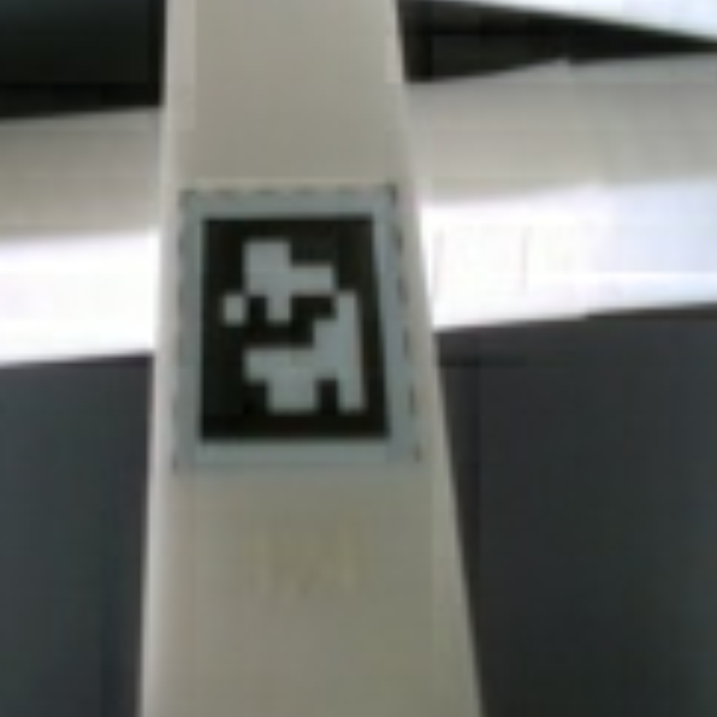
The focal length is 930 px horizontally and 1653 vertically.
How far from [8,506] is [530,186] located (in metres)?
0.168

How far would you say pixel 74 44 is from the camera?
0.749 ft

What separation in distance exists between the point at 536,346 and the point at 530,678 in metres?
0.084

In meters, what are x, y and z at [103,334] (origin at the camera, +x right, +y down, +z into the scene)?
(-0.062, -0.003, 0.223)

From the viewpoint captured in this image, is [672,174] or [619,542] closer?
[672,174]

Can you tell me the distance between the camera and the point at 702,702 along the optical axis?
0.344 m

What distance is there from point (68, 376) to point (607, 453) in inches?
6.44

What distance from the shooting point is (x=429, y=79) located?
0.241m

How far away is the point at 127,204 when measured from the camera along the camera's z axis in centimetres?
22.0

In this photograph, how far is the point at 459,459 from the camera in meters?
0.291

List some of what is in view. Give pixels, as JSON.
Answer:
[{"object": "leg", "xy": [305, 506]}]

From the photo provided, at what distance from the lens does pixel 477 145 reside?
23.0cm

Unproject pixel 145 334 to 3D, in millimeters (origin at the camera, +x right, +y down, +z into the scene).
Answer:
(-52, -3, 224)

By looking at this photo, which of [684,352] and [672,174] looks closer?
[672,174]

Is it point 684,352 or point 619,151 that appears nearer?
point 619,151

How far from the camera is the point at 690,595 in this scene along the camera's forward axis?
32.3 cm

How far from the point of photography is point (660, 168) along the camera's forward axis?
228 millimetres

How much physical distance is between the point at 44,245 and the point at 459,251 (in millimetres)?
97
